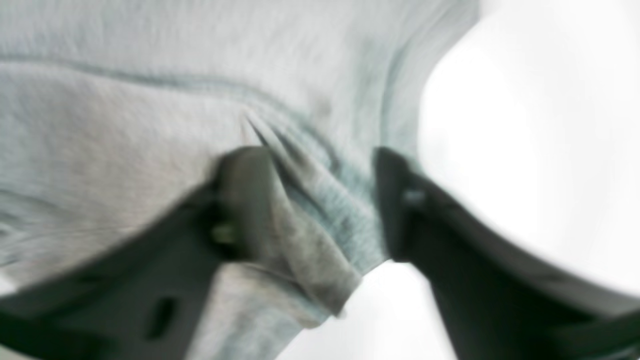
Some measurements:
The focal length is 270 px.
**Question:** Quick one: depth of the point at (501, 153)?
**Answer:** Roughly 203 millimeters

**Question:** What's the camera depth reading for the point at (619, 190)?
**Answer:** Roughly 213 millimeters

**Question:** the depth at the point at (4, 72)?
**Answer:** Roughly 136 millimeters

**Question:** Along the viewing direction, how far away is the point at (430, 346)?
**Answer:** Roughly 180 millimeters

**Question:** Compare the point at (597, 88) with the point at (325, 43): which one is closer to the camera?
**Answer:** The point at (325, 43)

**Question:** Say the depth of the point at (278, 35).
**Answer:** Roughly 150 millimeters

